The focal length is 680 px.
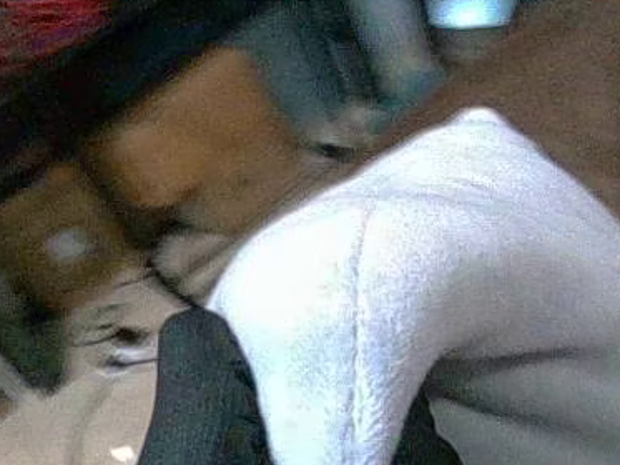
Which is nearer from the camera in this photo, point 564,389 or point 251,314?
point 251,314

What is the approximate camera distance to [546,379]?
0.097 meters

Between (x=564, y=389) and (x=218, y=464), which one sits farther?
(x=564, y=389)

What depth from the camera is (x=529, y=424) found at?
0.322 feet

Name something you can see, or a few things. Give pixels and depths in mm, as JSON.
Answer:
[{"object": "pillow", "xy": [529, 394], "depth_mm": 96}]

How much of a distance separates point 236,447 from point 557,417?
57mm

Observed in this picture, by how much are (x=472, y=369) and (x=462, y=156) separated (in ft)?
0.168

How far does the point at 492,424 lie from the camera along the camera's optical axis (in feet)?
0.321

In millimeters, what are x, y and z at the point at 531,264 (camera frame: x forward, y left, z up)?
(89, -28, -4)

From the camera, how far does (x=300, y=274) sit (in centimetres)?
7.0

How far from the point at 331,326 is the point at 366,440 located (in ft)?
0.037

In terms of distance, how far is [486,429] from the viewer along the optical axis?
97 millimetres

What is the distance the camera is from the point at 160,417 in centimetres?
6.6

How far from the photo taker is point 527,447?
98mm

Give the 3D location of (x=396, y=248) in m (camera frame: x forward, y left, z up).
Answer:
(0.072, -0.009, -0.002)

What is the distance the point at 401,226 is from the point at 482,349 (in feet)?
0.069

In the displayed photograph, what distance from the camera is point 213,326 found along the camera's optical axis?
75 millimetres

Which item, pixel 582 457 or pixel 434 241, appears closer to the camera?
pixel 434 241
